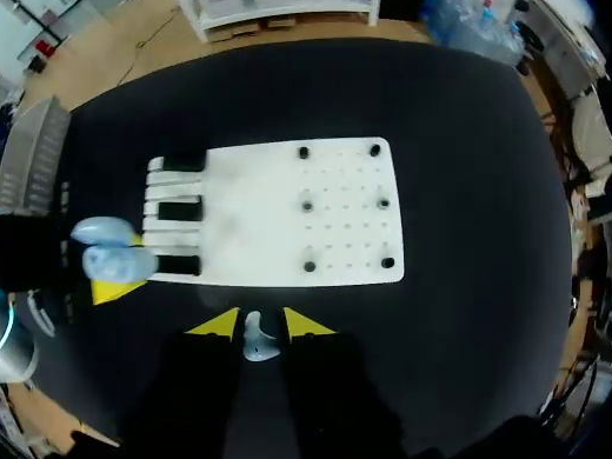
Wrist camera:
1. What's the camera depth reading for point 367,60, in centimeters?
Somewhere near 29.0 cm.
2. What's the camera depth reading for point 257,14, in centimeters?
Somewhere near 106.0 cm.
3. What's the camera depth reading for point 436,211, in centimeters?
Somewhere near 25.9 cm.
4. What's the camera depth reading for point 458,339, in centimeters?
Somewhere near 23.8 cm.
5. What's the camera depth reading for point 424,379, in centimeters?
Somewhere near 23.3 cm.
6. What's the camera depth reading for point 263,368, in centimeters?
Somewhere near 24.2 cm.
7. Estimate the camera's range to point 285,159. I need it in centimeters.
Point 285,159 sits about 26.5 cm away.
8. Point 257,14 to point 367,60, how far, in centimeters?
Roughly 134.7 cm in a straight line.
